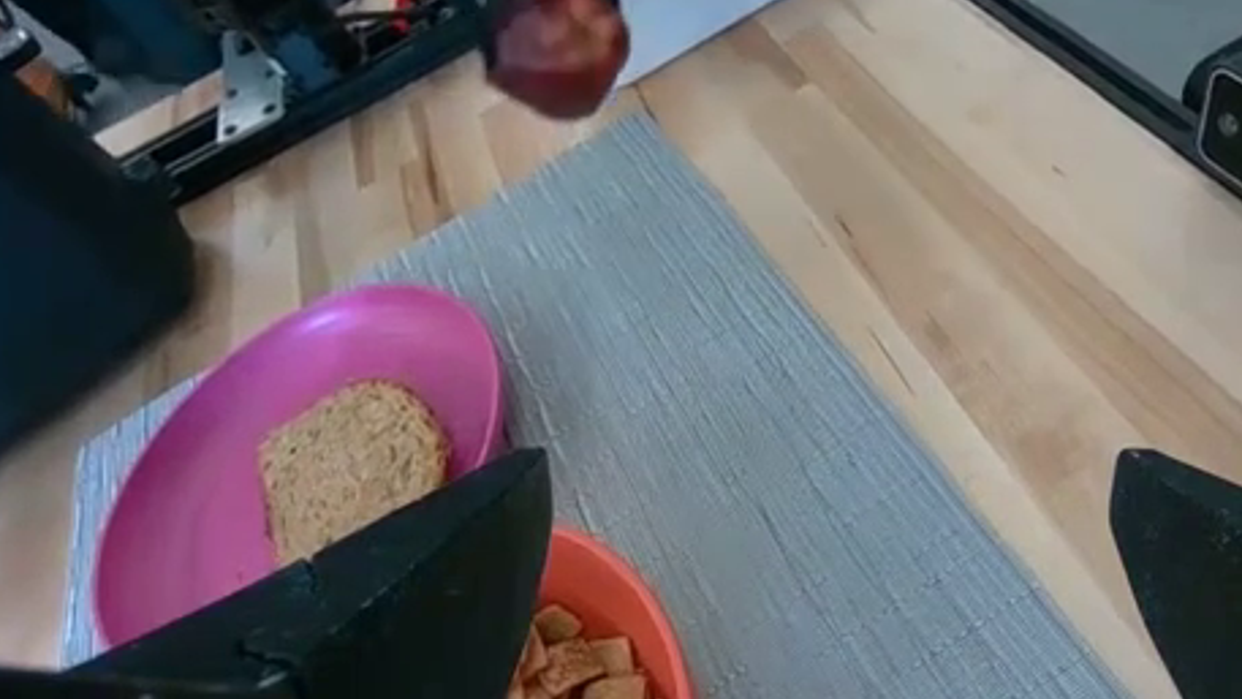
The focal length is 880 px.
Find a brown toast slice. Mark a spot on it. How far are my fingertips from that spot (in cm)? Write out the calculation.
Where the fingertips would meet: pixel (837, 486), depth: about 11.0 cm
Brown toast slice: pixel (357, 455), depth: about 37.6 cm
Forward = object depth - fingertip depth = 37.6 - 11.0 = 26.6 cm
Right of the fingertips: about -18.1 cm
Down from the fingertips: about 3.4 cm
Total distance = sqrt(forward^2 + right^2 + down^2) = sqrt(26.6^2 + (-18.1)^2 + 3.4^2) = 32.4 cm
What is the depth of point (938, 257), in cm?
37.4
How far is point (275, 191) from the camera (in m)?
0.577
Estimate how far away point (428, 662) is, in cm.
7.5
